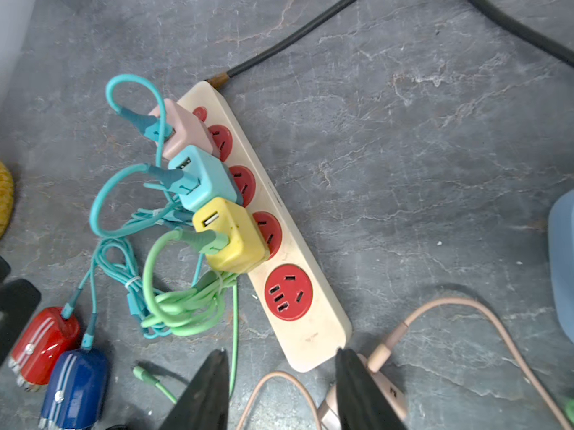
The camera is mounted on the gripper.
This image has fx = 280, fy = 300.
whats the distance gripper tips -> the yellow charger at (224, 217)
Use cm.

10

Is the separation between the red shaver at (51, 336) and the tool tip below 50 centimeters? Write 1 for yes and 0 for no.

1

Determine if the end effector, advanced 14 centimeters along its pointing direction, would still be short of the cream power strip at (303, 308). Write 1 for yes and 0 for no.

0

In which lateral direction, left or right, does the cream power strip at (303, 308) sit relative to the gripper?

right

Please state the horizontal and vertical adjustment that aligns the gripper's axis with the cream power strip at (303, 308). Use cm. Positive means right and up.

[1, -6]

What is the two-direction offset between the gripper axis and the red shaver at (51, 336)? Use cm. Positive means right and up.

[-23, -15]

